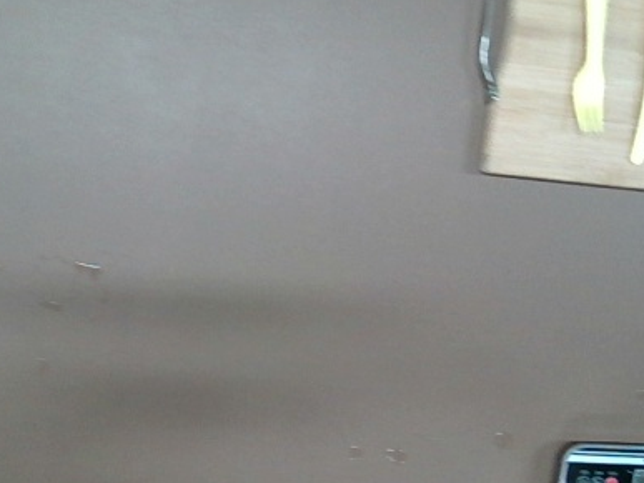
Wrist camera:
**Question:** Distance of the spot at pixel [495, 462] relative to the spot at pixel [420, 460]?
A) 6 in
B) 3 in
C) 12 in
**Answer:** B

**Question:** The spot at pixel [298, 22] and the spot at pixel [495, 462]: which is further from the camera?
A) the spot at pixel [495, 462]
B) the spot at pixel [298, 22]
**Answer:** A

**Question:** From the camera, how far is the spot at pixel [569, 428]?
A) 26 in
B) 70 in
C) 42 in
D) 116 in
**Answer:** A

